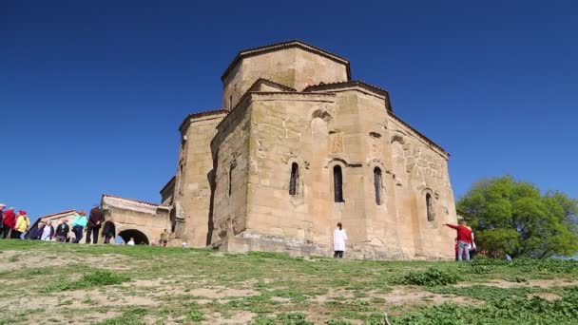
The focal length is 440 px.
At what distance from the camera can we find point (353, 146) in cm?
1780

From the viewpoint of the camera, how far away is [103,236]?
21.5m

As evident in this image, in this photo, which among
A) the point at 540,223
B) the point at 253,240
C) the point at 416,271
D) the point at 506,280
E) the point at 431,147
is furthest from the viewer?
the point at 540,223

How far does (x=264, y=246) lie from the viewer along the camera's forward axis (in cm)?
1481

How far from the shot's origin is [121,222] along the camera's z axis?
70.5 ft

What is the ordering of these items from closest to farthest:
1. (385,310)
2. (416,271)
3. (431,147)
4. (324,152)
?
(385,310), (416,271), (324,152), (431,147)

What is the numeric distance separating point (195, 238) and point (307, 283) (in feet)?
42.5

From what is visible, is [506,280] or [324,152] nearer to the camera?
[506,280]

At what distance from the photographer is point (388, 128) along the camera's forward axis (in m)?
19.6

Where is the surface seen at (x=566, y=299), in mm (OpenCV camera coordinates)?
(3989, 1977, 6262)

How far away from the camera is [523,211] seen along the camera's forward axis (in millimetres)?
31844

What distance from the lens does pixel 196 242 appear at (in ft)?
67.3

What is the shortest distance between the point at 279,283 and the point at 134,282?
9.92 ft

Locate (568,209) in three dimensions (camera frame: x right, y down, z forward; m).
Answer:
(22.11, 3.73, 34.47)

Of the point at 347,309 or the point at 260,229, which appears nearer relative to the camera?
the point at 347,309

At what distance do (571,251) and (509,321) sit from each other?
103ft

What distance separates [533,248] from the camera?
104 ft

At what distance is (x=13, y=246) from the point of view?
1312 centimetres

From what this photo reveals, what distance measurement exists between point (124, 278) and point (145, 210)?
13861mm

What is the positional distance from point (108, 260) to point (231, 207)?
235 inches

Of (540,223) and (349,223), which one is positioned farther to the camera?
(540,223)

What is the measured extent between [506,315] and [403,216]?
45.1ft

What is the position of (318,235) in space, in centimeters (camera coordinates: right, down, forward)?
(114, 276, 1653)
